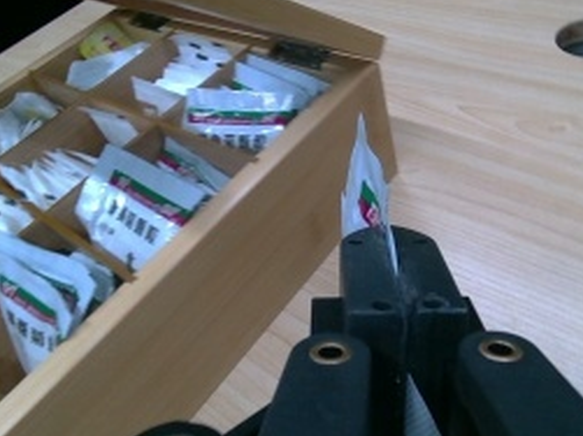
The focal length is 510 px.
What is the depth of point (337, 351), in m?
0.07
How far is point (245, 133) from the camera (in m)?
0.23
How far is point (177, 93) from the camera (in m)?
0.26
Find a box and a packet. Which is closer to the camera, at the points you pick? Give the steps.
Box: pixel (22, 434), depth ~ 15.9 cm
Packet: pixel (240, 119), depth ~ 23.6 cm
Comparison: 15.9 < 23.6
Answer: box
